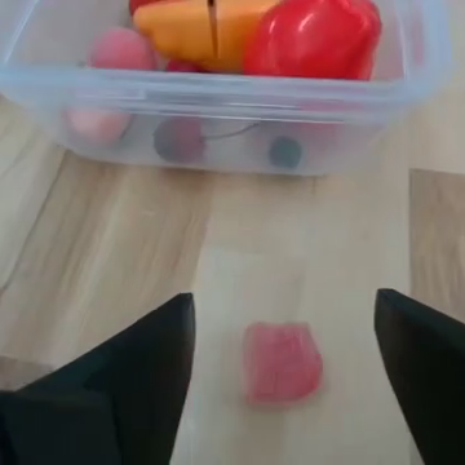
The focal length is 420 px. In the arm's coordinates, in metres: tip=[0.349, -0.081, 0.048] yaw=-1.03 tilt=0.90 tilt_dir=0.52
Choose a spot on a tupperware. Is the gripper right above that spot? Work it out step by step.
Tupperware: pixel (21, 96)
Going straight down, the gripper lands at: (268, 364)
Gap right in the image ~ -0.085 m
Gap up in the image ~ 0.073 m
Image right, in the arm's axes = (cos(yaw), sin(yaw)) = (cos(-1.03), sin(-1.03)) = (0.515, -0.857)
Image up, in the arm's axes = (-sin(yaw), cos(yaw)) = (0.857, 0.515)
Move = gap right * image right + gap up * image up = -0.085 * (0.515, -0.857) + 0.073 * (0.857, 0.515) = (0.019, 0.110) m
Goal = tip + move = (0.349, -0.081) + (0.019, 0.110) = (0.368, 0.029) m
Length of the move = sqrt(0.019**2 + 0.110**2) = 0.112 m
Lined up (within 0.02 m)? 0.112 >= 0.02, so no
